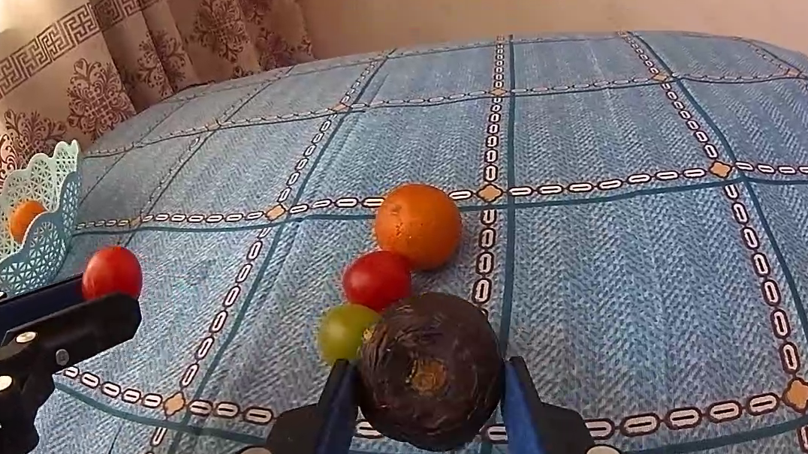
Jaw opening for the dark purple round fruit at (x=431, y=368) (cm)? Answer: around 4 cm
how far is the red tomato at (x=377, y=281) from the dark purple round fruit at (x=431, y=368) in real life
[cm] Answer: around 7 cm
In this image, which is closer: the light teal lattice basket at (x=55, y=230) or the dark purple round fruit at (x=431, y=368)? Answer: the dark purple round fruit
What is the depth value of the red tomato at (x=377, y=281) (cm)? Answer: around 18 cm
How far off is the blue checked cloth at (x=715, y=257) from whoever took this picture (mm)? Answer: around 176 mm
